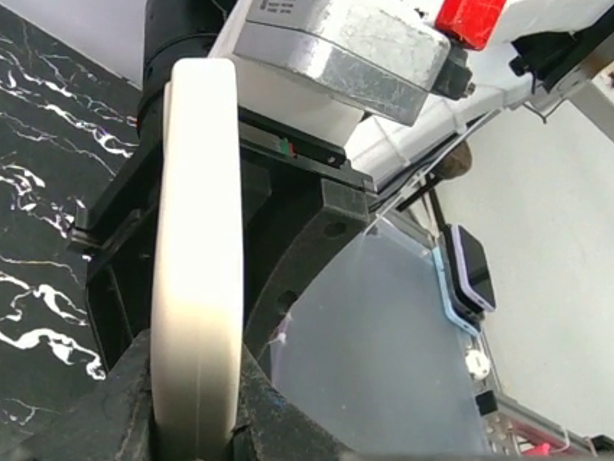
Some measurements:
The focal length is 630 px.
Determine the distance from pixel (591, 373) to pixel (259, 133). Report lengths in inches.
98.9in

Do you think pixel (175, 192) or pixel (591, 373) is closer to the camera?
pixel (175, 192)

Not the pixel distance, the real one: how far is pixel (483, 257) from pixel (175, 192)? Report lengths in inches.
40.7in

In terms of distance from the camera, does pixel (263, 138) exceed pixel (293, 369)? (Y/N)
N

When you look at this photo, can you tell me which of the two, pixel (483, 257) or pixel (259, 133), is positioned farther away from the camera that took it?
pixel (483, 257)

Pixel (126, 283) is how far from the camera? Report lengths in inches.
8.8in

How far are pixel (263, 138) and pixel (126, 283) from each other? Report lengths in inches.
3.0in

